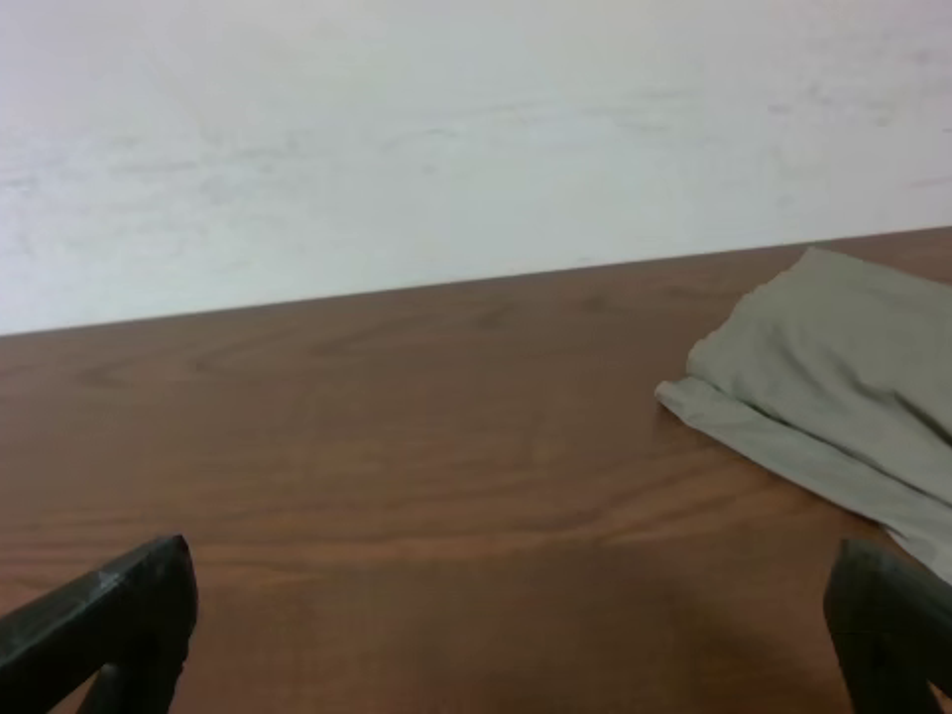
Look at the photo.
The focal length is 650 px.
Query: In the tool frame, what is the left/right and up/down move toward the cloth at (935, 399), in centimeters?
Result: Move 24.1cm to the right and 10.3cm down.
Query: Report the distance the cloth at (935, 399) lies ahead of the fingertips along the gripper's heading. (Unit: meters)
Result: About 0.249m.
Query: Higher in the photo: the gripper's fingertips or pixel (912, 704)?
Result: In the photo, the gripper's fingertips appear higher than pixel (912, 704).
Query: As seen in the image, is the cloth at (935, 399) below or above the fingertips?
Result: The cloth at (935, 399) appears above the fingertips in the image.
